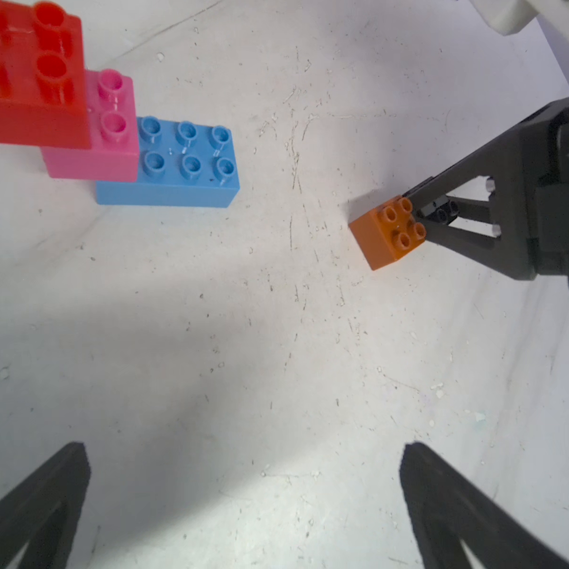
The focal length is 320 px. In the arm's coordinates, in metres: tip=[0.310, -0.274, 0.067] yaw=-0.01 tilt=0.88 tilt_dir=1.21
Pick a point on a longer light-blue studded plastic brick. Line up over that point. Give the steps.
Longer light-blue studded plastic brick: at (186, 169)
Spot straight below the gripper: (205, 442)
Gap right in the picture ≈ -0.022 m
Gap up in the picture ≈ 0.105 m
Picture right, in the arm's axes = (cos(yaw), sin(yaw)) = (cos(-0.01), sin(-0.01)) = (1.000, -0.010)
Picture up, in the arm's axes = (-sin(yaw), cos(yaw)) = (0.010, 1.000)
Move = gap right * picture right + gap up * picture up = -0.022 * (1.000, -0.010) + 0.105 * (0.010, 1.000) = (-0.021, 0.105) m
New position = tip + move = (0.310, -0.274) + (-0.021, 0.105) = (0.289, -0.169) m
Distance to move = sqrt((-0.021)^2 + 0.105^2) = 0.107 m
Lined up before the move (within 0.02 m)? 0.107 >= 0.02, so no
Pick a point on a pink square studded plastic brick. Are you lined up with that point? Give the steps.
Pink square studded plastic brick: at (92, 158)
Spot straight below the gripper: (205, 442)
Gap right in the picture ≈ -0.057 m
Gap up in the picture ≈ 0.092 m
Picture right, in the arm's axes = (cos(yaw), sin(yaw)) = (cos(-0.01), sin(-0.01)) = (1.000, -0.010)
Picture up, in the arm's axes = (-sin(yaw), cos(yaw)) = (0.010, 1.000)
Move = gap right * picture right + gap up * picture up = -0.057 * (1.000, -0.010) + 0.092 * (0.010, 1.000) = (-0.056, 0.093) m
New position = tip + move = (0.310, -0.274) + (-0.056, 0.093) = (0.254, -0.181) m
Distance to move = sqrt((-0.056)^2 + 0.093^2) = 0.109 m
Lined up (within 0.02 m)? 0.109 >= 0.02, so no
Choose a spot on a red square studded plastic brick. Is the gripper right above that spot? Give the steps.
Red square studded plastic brick: at (18, 74)
Spot straight below the gripper: (205, 442)
Gap right in the picture ≈ -0.075 m
Gap up in the picture ≈ 0.096 m
Picture right, in the arm's axes = (cos(yaw), sin(yaw)) = (cos(-0.01), sin(-0.01)) = (1.000, -0.010)
Picture up, in the arm's axes = (-sin(yaw), cos(yaw)) = (0.010, 1.000)
Move = gap right * picture right + gap up * picture up = -0.075 * (1.000, -0.010) + 0.096 * (0.010, 1.000) = (-0.074, 0.097) m
New position = tip + move = (0.310, -0.274) + (-0.074, 0.097) = (0.236, -0.177) m
Distance to move = sqrt((-0.074)^2 + 0.097^2) = 0.122 m
Lined up (within 0.02 m)? 0.122 >= 0.02, so no
